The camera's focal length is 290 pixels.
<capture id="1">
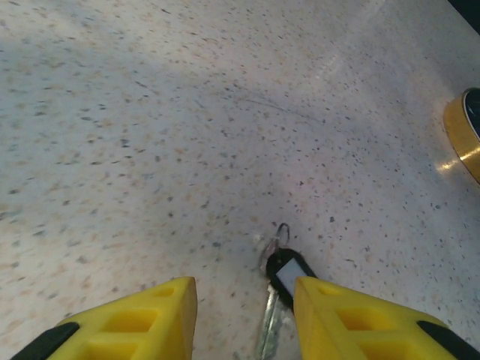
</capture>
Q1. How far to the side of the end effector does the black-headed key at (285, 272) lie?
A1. 2.0 cm to the right

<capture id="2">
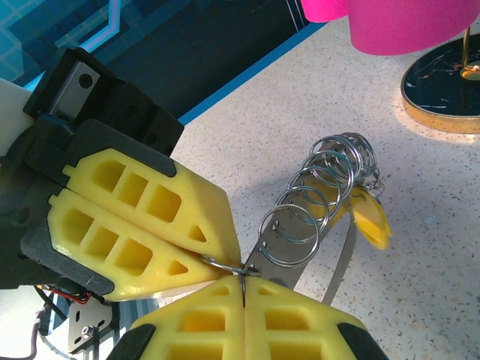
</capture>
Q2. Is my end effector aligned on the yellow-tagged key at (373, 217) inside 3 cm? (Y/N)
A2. N

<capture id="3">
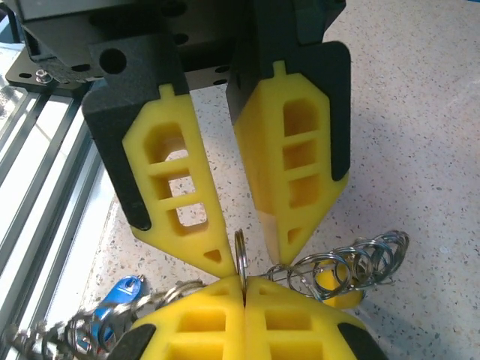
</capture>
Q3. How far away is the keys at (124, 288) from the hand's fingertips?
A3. 13.6 cm

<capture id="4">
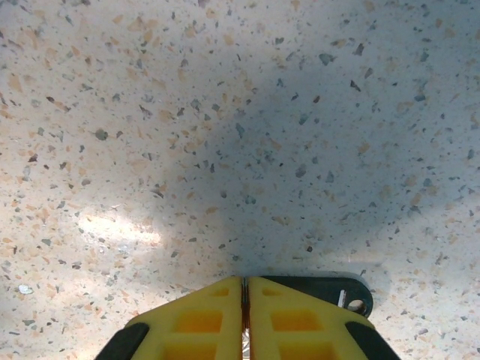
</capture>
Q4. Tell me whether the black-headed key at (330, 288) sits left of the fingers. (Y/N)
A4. N

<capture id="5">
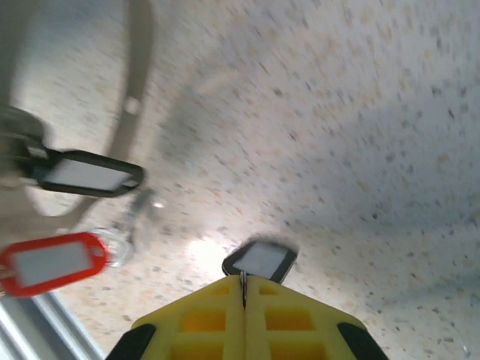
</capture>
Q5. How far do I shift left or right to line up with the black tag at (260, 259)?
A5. 0.8 cm to the right

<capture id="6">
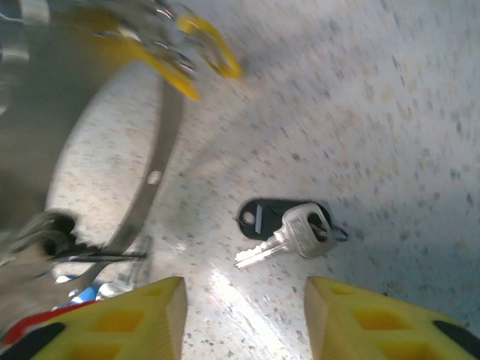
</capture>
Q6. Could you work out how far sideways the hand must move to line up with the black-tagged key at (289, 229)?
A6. 2.3 cm to the right

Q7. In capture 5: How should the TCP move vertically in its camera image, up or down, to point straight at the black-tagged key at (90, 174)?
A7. Up

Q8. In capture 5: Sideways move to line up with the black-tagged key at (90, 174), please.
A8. 6.6 cm to the left

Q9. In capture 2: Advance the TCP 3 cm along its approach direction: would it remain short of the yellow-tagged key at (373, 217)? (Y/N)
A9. Y

